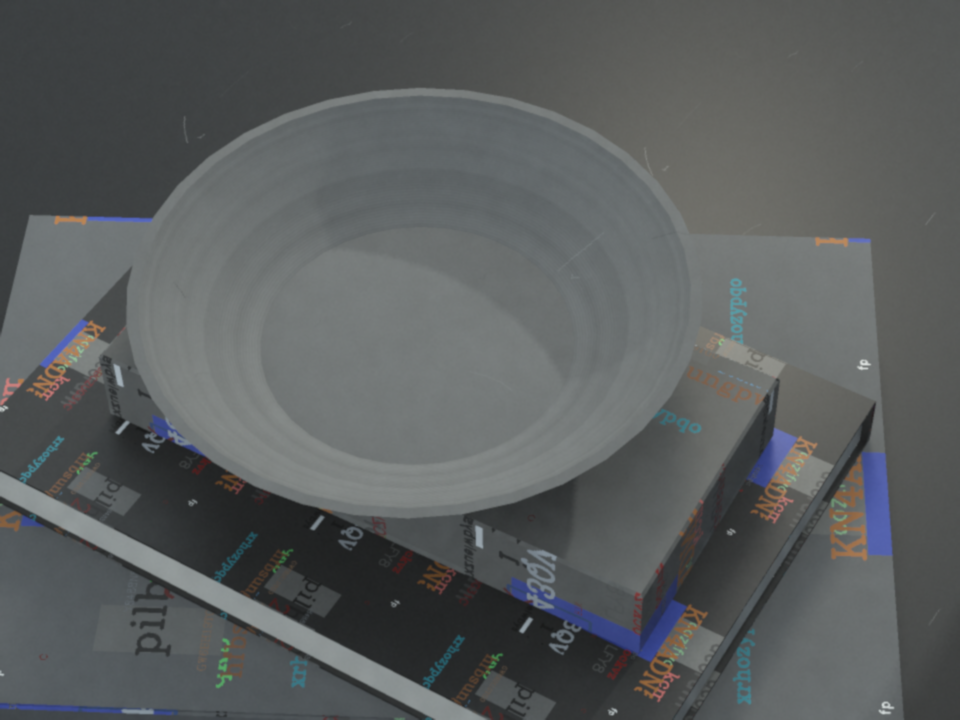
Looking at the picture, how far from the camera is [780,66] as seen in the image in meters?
0.797

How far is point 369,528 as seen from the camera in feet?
2.032

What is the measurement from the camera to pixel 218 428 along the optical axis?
23.14 inches

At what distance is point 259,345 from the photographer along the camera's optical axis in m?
0.624

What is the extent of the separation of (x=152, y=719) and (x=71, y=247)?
0.541 feet

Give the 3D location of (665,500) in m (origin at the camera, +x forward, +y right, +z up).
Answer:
(0.595, 0.046, -0.035)

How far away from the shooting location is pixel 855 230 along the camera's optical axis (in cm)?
74.9

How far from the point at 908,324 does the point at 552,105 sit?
0.142 m

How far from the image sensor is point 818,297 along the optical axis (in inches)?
27.33

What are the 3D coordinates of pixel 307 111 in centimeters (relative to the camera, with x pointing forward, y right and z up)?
(65.0, -4.7, 6.7)

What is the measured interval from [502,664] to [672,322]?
3.75 inches

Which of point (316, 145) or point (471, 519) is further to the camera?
point (316, 145)

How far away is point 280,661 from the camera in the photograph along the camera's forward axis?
24.27 inches

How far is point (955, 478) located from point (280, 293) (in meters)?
0.201

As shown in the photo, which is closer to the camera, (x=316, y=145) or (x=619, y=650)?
(x=619, y=650)

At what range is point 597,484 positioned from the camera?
0.598 m

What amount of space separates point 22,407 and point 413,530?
0.387 ft

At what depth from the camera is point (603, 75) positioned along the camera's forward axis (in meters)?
0.796

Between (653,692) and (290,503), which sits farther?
(290,503)

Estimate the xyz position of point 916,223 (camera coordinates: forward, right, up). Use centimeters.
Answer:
(75.0, 13.6, 4.2)

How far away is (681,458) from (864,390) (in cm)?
9.0
